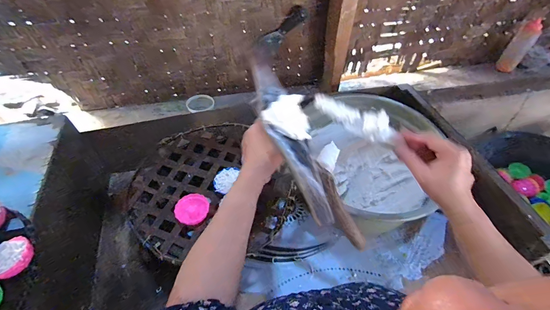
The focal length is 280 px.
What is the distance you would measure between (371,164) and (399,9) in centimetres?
49.3

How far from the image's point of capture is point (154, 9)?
69.9cm

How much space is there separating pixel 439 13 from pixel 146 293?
1.173 meters

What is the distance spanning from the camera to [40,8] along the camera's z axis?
0.668 m

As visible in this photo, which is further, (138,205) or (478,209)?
(138,205)

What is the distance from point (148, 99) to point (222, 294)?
2.485 feet

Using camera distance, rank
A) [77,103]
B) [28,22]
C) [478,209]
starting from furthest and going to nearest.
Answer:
[77,103], [28,22], [478,209]

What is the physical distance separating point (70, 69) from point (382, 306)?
3.115 ft

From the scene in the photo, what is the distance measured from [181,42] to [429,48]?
855 millimetres

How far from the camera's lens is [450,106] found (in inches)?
40.42

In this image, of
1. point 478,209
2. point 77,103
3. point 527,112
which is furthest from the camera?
point 527,112

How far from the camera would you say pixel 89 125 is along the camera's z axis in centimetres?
84.5

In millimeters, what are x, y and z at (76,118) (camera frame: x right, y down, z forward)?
(-626, -116, 882)

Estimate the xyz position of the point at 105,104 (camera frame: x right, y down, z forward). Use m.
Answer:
(-0.545, -0.162, 0.898)

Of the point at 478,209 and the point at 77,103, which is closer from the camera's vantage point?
the point at 478,209

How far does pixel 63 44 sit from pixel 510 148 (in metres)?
1.423

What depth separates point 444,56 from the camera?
1.036m

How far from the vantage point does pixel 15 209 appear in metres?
0.493

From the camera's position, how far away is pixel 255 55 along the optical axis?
33.96 inches

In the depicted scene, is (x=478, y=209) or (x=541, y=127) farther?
(x=541, y=127)

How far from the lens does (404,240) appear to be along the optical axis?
0.721m

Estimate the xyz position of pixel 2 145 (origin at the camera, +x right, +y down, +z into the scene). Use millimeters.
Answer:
(-593, -20, 609)

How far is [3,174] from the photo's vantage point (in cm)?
56.1
